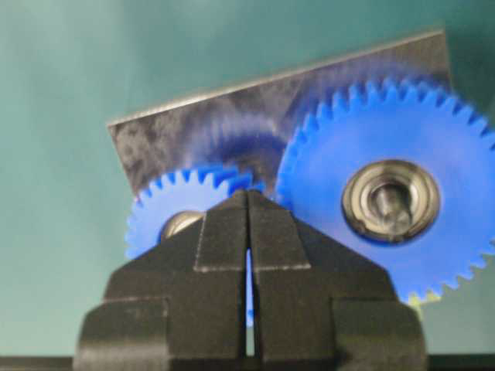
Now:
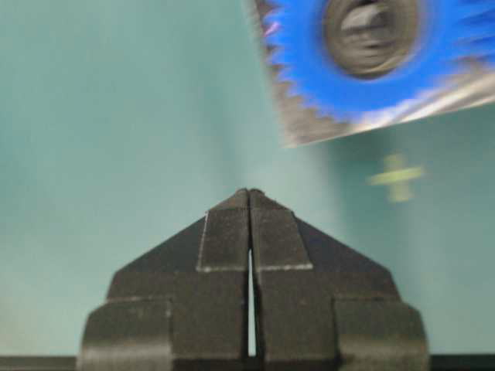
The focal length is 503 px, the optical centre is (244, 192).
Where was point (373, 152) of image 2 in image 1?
hidden
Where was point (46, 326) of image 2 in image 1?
out of view
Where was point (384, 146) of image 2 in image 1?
hidden
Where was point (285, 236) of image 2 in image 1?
on the gripper
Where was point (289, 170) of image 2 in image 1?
hidden
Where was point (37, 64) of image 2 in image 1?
out of view
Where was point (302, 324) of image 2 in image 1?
on the gripper
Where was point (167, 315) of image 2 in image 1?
on the gripper
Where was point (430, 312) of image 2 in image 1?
out of view
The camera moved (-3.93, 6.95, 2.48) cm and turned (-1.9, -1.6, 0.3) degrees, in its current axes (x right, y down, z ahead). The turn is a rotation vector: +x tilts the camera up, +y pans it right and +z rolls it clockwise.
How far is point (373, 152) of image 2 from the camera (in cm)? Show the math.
In image 1: hidden, so can't triangulate
Depth ~ 25.1 cm
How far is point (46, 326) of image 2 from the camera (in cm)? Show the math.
In image 1: out of view, so can't triangulate
Depth ~ 33.5 cm
